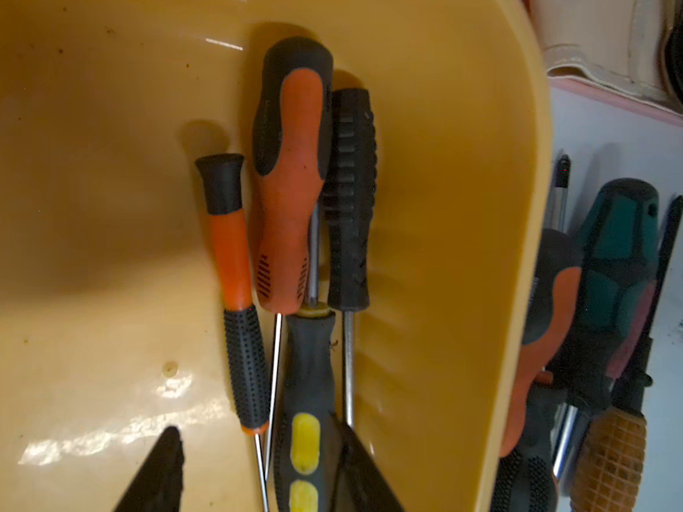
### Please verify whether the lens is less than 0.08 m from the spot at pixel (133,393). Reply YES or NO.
NO

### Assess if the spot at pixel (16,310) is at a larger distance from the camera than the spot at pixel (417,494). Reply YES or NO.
NO

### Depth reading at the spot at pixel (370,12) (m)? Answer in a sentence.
The spot at pixel (370,12) appears at a camera distance of 0.102 m.

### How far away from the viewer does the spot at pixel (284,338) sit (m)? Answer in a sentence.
The camera sees the spot at pixel (284,338) at a depth of 0.149 m.

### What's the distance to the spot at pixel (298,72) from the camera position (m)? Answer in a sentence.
By my estimate, the spot at pixel (298,72) is 0.113 m from the camera.

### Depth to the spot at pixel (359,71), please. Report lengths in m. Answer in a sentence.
The distance between the lens and the spot at pixel (359,71) is 0.126 m.

